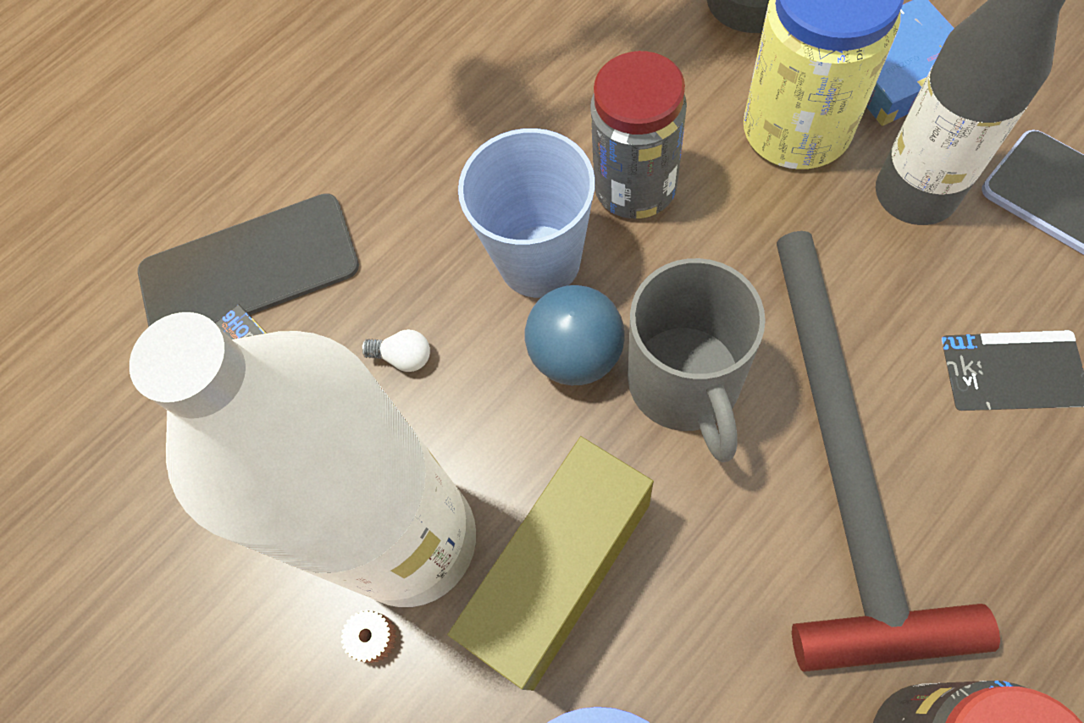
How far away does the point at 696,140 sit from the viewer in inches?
25.20

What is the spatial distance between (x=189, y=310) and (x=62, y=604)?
21.6cm

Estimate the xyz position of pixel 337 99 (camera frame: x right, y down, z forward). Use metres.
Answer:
(-0.170, -0.218, 0.685)

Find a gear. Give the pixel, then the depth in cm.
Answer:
(360, 634), 50.6 cm

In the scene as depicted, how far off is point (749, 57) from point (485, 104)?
8.54 inches

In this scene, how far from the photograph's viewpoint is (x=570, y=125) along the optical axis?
0.655 meters

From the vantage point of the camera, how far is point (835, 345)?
54.2cm

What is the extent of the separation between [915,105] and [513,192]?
0.269 meters

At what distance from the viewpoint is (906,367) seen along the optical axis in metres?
0.557

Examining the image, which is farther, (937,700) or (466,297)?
(466,297)

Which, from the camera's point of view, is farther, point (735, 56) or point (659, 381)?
point (735, 56)

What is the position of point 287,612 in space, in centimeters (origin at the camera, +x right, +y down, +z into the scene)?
(-16.3, 16.1, 53.0)

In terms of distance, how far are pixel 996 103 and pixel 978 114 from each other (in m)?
0.012

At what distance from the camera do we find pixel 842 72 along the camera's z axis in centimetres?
52.1

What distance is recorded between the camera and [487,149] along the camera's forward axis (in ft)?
1.760

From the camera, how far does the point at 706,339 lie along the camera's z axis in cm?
57.2

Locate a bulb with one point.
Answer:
(400, 350)

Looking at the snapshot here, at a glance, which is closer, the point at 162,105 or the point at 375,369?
the point at 375,369

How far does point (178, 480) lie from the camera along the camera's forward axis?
0.307 meters
